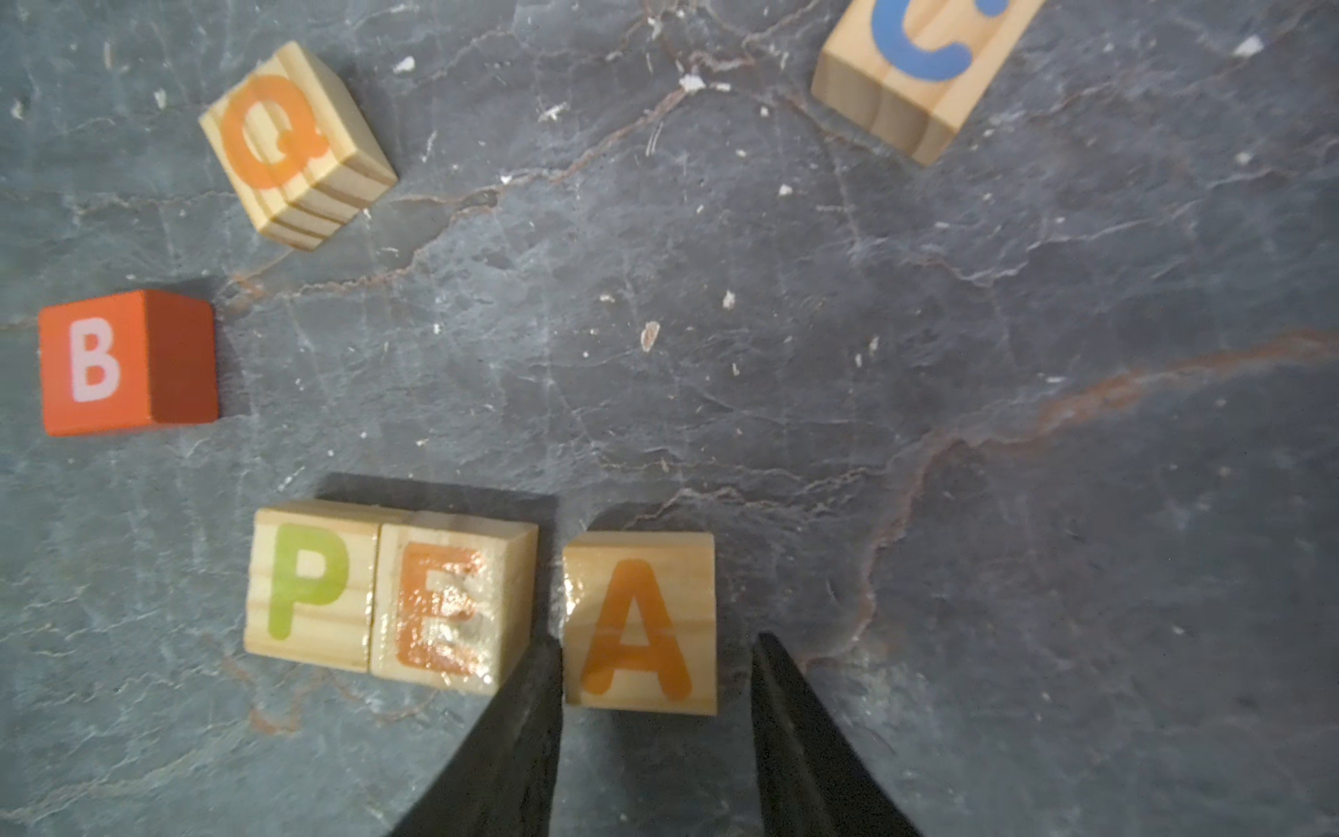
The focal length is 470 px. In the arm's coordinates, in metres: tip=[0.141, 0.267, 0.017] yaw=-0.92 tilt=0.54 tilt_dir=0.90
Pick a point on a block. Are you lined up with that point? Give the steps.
Block: at (639, 579)
Where the gripper would land: (661, 673)
Offset right in the image ≈ -0.004 m
Offset up in the image ≈ 0.018 m
Image right, in the arm's axes = (cos(yaw), sin(yaw)) = (cos(-0.92), sin(-0.92)) = (0.606, -0.796)
Image up, in the arm's axes = (-sin(yaw), cos(yaw)) = (0.796, 0.606)
Move = offset right × image right + offset up × image up = -0.004 × (0.606, -0.796) + 0.018 × (0.796, 0.606) = (0.012, 0.014) m
Goal = tip + move = (0.141, 0.267) + (0.012, 0.014) = (0.153, 0.281) m
Length of the move = √(0.012² + 0.014²) = 0.018 m
Lined up (within 0.02 m)? 0.018 < 0.02, so yes
